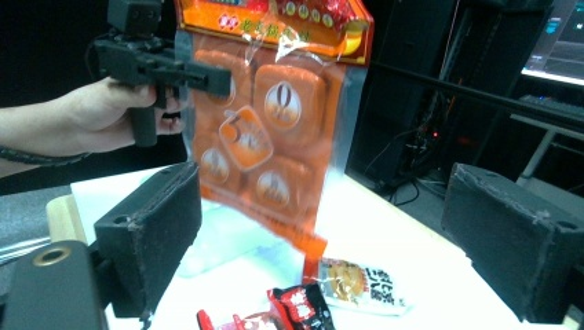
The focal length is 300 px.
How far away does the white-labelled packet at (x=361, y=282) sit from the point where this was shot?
41.4 centimeters
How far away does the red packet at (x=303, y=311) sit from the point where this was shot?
36.7 centimeters
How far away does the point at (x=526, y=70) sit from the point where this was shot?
132.7 centimeters
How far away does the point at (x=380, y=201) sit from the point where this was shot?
63.9 centimeters
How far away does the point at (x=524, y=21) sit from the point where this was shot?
143.0 centimeters
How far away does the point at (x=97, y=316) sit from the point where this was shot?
4.6 centimeters
